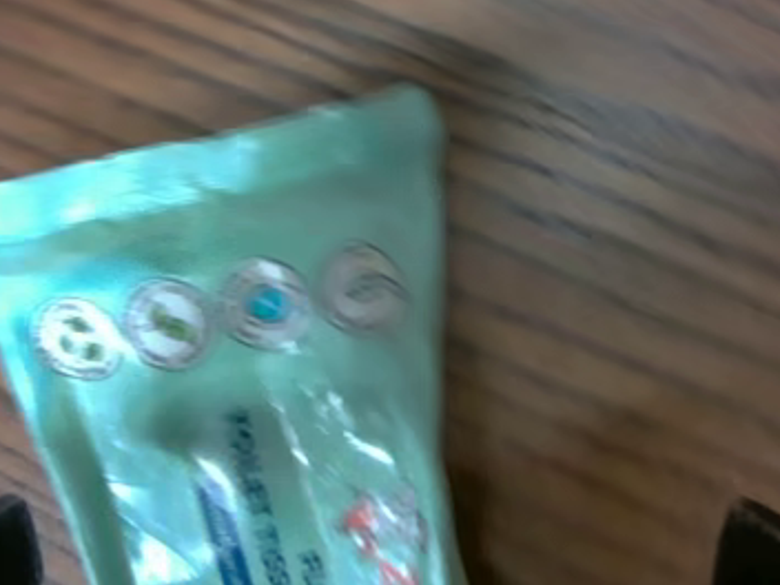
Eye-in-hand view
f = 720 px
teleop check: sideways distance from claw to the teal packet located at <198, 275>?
It's 0.028m left.
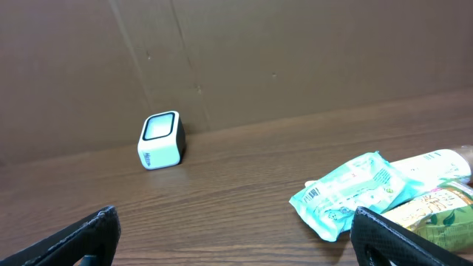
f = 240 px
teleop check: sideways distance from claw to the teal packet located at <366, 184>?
It's 0.153m right.
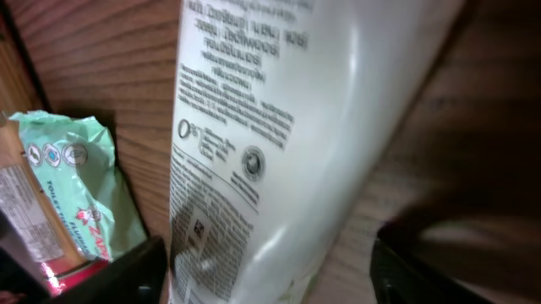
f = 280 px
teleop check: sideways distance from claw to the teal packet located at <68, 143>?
It's 0.112m left.
